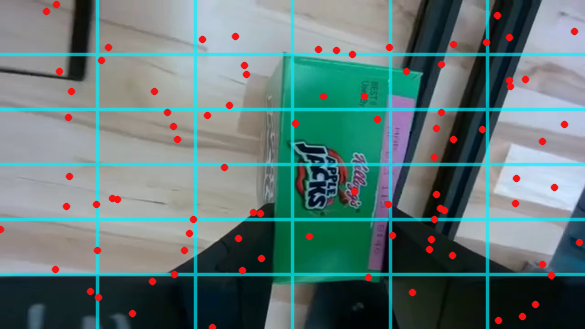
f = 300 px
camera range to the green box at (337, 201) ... 9.1 cm.
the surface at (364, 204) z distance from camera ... 9.2 cm.
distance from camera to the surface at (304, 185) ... 9.0 cm.
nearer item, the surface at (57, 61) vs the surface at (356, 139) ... The surface at (356, 139).
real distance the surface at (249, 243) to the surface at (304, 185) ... 2.6 cm.
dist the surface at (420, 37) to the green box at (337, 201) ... 17.2 cm.
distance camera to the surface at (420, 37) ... 20.7 cm.
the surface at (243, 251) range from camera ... 6.8 cm.
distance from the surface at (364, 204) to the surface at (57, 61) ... 22.6 cm.
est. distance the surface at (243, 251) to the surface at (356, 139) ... 4.6 cm.
